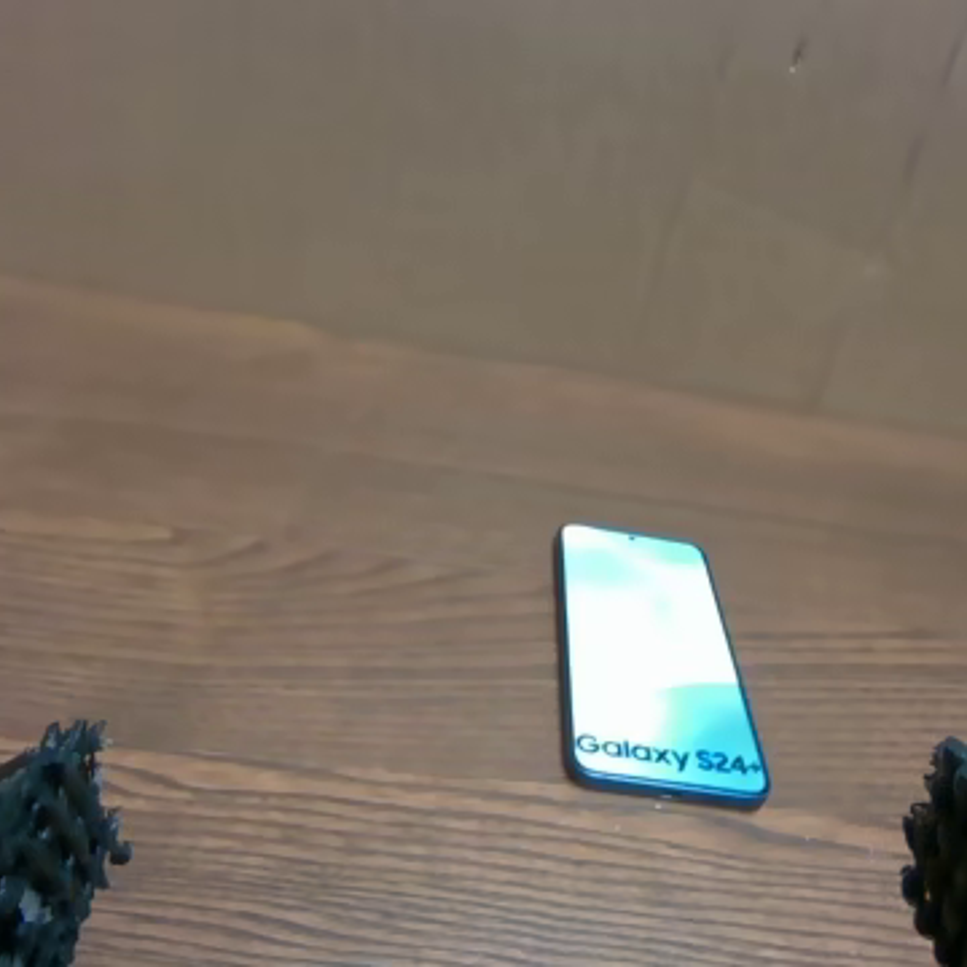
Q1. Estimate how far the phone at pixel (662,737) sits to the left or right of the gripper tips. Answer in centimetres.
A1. right 5.1

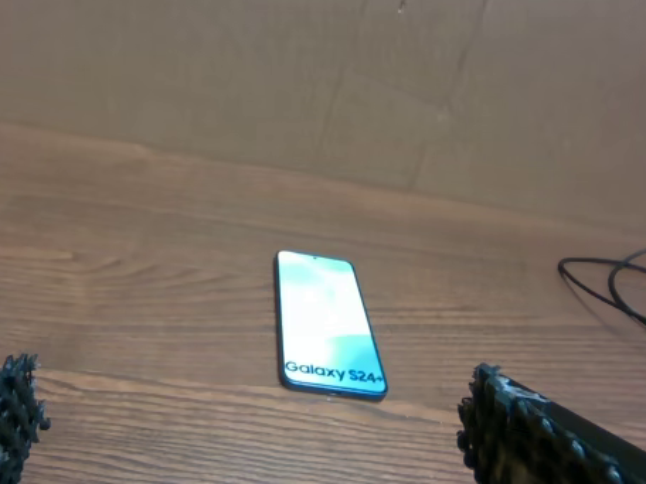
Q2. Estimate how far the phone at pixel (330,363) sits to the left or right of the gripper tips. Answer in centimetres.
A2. right 5.1

